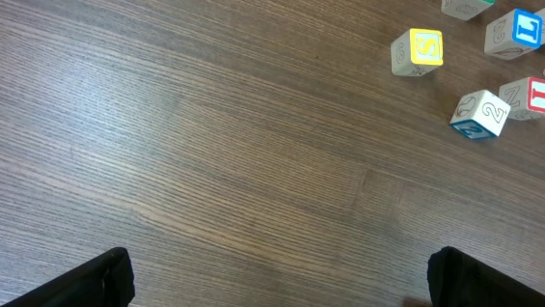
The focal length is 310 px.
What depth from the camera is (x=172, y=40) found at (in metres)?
0.251

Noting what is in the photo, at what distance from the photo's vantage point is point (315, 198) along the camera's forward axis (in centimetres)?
25.6

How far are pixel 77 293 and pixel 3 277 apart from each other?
206 millimetres

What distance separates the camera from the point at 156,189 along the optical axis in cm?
23.8

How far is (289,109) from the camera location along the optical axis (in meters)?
0.259

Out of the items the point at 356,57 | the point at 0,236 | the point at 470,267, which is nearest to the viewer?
the point at 470,267

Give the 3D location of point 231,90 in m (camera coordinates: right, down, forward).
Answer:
(-0.033, -0.051, 0.254)

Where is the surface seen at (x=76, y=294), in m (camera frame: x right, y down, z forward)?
(-0.045, 0.033, 0.074)

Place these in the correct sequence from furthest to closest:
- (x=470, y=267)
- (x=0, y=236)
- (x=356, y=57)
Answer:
(x=356, y=57) > (x=0, y=236) > (x=470, y=267)

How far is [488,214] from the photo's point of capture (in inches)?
10.96

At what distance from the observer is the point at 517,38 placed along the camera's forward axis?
0.265 m

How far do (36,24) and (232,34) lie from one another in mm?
144

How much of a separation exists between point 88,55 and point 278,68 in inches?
5.72

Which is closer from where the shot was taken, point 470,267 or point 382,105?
point 470,267

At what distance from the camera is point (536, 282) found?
280mm

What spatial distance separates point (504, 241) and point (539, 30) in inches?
7.64

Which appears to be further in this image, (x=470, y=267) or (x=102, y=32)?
(x=102, y=32)

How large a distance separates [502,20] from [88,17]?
35.7cm

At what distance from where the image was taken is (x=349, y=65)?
10.68 inches

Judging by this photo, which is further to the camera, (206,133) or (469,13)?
(469,13)

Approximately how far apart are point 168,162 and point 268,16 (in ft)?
0.478

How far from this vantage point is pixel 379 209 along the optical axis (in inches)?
10.36

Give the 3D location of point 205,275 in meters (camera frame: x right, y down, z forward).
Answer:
(-0.050, 0.092, 0.238)
